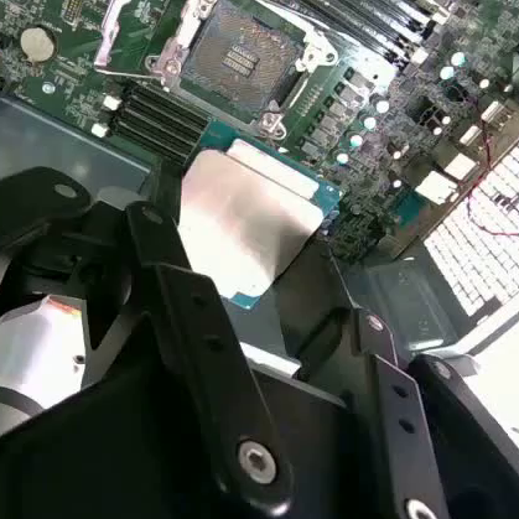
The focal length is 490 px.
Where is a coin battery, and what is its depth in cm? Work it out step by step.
Position in the image: (34, 43)
Edge pixels: (20, 45), (55, 45)
Apparent size = 55 − 20 = 35 px
True size ≈ 2.1 cm
Distance = focal length × true size / apparent size = 490 × 2.1 / 35 = 29.4 cm
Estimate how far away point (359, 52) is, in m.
0.296
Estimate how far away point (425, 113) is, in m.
0.313
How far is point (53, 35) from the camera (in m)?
0.295
